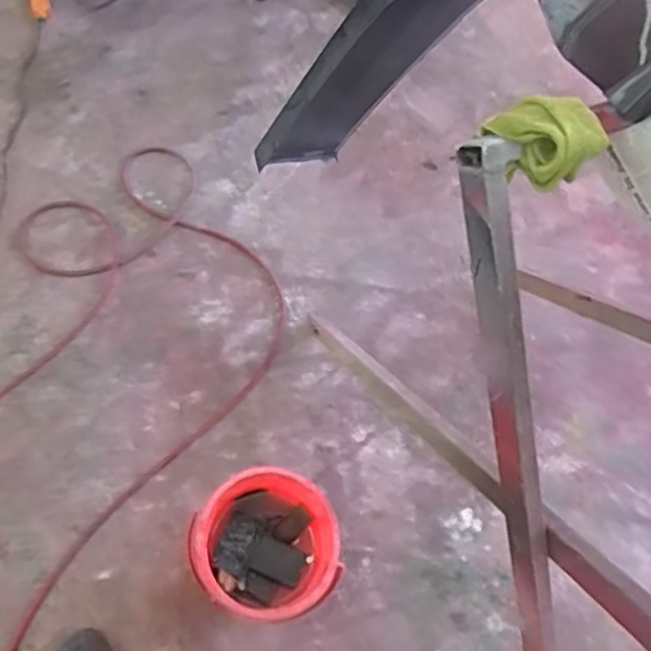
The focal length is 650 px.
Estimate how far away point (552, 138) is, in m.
0.623
